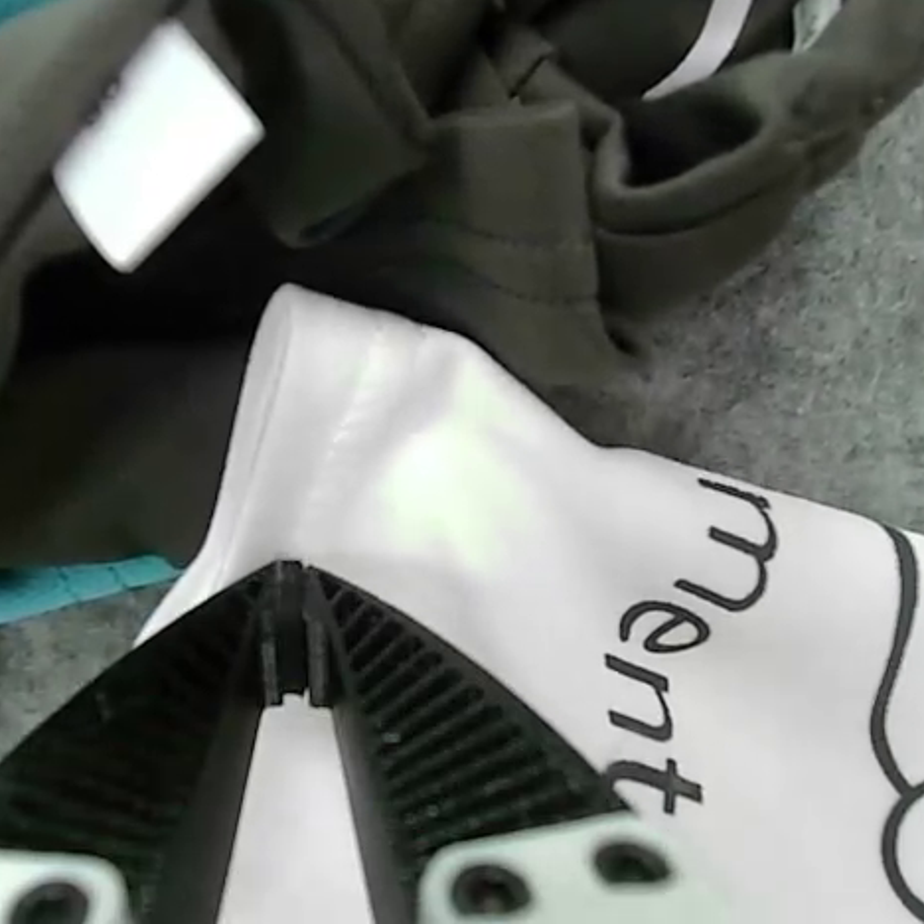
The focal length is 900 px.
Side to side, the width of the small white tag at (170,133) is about 0.6 inches.
